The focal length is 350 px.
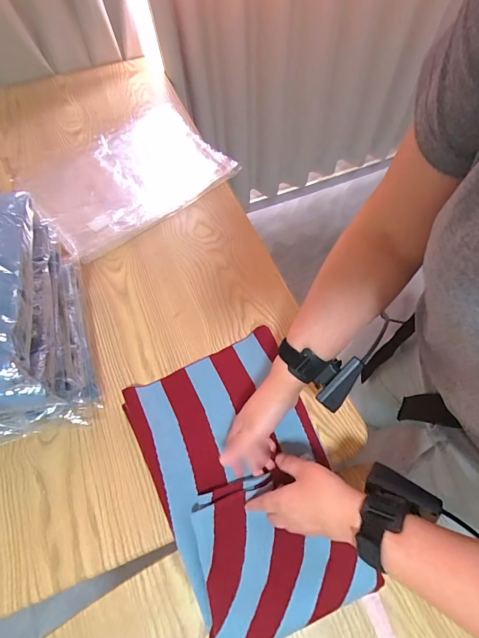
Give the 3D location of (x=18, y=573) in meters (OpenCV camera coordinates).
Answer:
(-0.272, 0.313, 0.430)

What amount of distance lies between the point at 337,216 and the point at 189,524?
1.686 metres

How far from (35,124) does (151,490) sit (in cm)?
90.3

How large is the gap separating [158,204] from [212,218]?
0.393 ft

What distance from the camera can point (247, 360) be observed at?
551 millimetres

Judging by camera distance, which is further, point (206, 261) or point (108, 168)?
point (108, 168)

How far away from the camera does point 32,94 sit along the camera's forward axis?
35.70 inches

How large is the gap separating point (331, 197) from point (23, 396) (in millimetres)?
1755

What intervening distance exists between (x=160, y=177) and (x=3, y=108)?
1.818 ft

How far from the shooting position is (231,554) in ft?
1.356

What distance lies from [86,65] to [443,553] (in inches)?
51.52

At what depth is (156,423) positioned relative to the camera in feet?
1.614

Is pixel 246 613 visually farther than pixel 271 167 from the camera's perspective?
No

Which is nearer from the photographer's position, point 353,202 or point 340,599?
point 340,599

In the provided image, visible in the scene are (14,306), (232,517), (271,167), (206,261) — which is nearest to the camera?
(14,306)

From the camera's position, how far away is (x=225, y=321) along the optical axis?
1.957 feet

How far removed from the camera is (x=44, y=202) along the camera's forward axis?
70.0 cm

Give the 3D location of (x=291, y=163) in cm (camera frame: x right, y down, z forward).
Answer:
(25.0, -74.1, 166.5)

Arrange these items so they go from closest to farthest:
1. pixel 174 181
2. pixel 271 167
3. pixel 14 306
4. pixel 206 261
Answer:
pixel 14 306 → pixel 206 261 → pixel 174 181 → pixel 271 167

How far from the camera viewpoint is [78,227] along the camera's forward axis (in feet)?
2.202

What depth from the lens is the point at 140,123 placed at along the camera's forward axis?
0.843 m

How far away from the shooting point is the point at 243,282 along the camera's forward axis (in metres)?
0.640

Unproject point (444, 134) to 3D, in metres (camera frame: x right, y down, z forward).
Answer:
(0.137, -0.123, 0.233)
